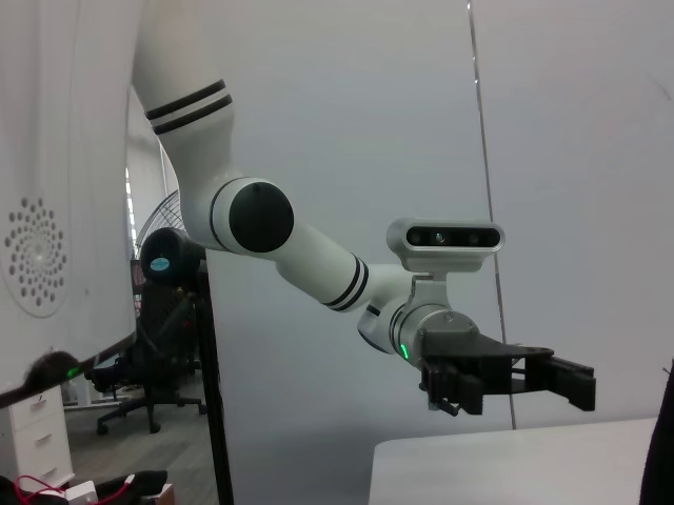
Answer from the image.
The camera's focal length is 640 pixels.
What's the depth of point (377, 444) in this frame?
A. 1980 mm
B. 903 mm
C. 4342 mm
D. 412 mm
B.
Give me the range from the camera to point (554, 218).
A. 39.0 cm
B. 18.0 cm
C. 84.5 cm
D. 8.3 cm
C.
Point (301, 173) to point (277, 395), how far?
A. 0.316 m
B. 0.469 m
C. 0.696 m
A.
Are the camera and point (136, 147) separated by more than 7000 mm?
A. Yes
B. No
B.
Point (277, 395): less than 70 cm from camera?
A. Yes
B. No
B.
